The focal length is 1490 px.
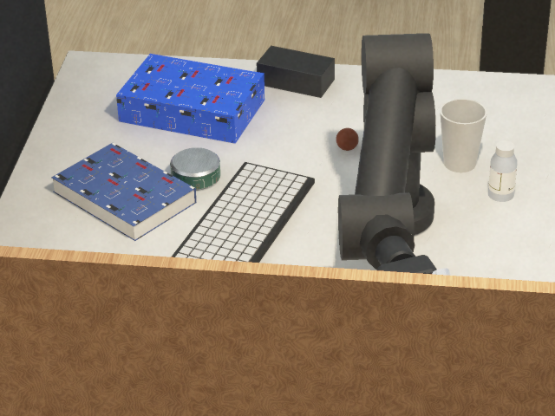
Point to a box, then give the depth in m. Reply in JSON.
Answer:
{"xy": [297, 71], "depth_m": 2.729}

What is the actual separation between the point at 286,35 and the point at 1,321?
2749 mm

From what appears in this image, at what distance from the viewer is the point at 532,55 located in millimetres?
3895

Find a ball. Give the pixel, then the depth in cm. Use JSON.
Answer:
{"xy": [347, 139], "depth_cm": 257.8}

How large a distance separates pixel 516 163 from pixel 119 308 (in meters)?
0.91

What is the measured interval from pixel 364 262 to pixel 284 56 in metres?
0.57

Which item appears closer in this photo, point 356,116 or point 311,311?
point 311,311

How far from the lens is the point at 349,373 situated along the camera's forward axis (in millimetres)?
1795

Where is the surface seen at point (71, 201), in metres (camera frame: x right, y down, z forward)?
(-0.345, -0.011, 2.495)

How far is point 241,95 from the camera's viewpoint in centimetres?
264.4

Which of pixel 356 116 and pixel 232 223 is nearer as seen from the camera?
pixel 232 223

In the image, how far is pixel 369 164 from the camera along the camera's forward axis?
221.6 centimetres

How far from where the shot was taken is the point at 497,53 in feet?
12.80

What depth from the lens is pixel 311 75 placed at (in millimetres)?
2722

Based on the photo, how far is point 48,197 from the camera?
250.9 centimetres

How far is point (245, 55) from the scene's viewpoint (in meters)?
4.38

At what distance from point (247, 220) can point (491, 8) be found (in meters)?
1.62

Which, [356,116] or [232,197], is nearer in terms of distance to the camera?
[232,197]

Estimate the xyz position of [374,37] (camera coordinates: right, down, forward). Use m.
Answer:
(0.151, -0.265, 2.318)
